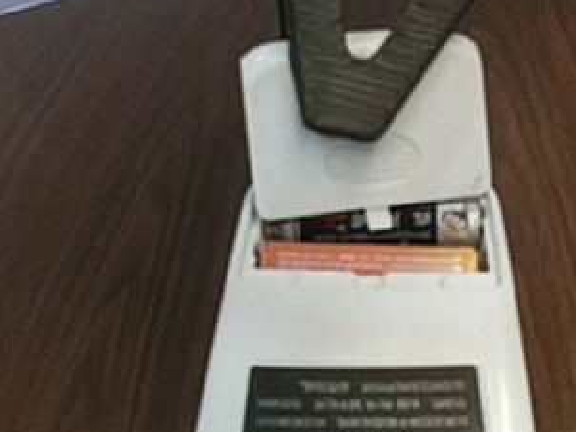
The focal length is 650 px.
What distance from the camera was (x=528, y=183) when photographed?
0.292m

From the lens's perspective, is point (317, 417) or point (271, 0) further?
point (271, 0)

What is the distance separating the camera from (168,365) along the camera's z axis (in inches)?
10.98

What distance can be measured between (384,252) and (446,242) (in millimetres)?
13

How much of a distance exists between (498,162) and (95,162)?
0.250 m

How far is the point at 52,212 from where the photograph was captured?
38.3 cm

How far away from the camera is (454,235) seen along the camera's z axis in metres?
0.127

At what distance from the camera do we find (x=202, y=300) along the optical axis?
30.1cm

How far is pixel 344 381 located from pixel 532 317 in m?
0.168

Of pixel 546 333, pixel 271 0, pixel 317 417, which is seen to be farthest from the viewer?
pixel 271 0

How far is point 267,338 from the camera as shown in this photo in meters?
0.110

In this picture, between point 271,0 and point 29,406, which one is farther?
point 271,0

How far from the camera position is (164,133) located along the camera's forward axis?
0.407 metres

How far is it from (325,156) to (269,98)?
0.016 m

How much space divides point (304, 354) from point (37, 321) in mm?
255

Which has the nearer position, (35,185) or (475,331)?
(475,331)

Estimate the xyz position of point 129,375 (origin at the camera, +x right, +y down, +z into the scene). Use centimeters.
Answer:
(-7.2, 7.2, 28.1)

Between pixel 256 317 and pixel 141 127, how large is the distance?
12.84 inches

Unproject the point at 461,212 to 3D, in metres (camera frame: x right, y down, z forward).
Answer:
(0.036, -0.001, 0.129)

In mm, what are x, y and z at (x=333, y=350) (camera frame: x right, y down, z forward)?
(7, 22, 106)

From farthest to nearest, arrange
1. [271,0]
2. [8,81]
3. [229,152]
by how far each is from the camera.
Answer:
[8,81], [271,0], [229,152]

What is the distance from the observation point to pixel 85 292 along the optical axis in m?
0.326

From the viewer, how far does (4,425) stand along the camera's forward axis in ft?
0.917
